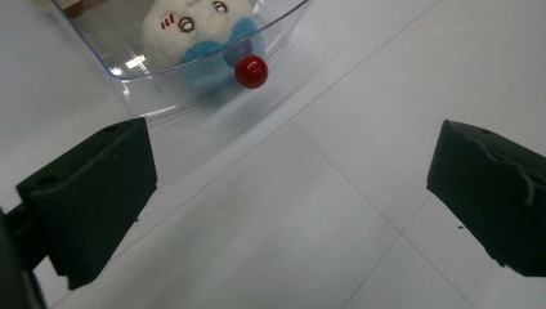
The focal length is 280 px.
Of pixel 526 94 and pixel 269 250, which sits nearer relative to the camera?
pixel 269 250

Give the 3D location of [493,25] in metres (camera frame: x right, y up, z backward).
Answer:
(0.190, 0.112, -0.239)

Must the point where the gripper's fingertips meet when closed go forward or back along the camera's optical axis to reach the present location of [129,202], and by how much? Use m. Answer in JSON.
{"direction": "back", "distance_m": 0.034}

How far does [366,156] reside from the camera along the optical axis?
174 millimetres

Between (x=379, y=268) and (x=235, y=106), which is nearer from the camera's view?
(x=379, y=268)

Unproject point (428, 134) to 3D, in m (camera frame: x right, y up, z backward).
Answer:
(0.104, 0.014, -0.187)

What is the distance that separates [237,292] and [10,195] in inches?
4.69

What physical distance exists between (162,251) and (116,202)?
0.077 m

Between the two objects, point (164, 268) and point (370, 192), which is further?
point (370, 192)

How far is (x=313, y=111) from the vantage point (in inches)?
7.07

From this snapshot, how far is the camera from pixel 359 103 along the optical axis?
0.188 metres

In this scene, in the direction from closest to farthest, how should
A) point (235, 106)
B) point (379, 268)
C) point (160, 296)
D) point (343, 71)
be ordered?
point (160, 296) < point (379, 268) < point (235, 106) < point (343, 71)

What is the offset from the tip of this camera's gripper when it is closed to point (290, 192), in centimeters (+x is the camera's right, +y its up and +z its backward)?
(0.5, -2.6, -5.0)

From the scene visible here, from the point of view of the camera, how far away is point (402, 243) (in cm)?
15.7

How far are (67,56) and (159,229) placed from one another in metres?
0.120

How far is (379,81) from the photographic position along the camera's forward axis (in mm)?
197

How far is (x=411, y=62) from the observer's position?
208 millimetres

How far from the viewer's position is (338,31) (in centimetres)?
20.8

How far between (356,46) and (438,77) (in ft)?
0.217

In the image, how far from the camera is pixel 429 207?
0.168 meters

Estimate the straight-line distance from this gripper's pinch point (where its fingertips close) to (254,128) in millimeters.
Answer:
64

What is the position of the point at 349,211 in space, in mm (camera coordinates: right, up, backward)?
(43, -32, -159)

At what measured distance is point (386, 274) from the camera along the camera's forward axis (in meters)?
0.149

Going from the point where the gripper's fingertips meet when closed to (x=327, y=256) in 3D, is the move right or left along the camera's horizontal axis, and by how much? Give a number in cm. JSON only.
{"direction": "right", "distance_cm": 2.4}

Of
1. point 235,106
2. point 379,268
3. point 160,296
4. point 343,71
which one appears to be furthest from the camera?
point 343,71

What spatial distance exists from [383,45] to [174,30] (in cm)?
15.2

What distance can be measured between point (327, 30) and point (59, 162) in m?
0.194
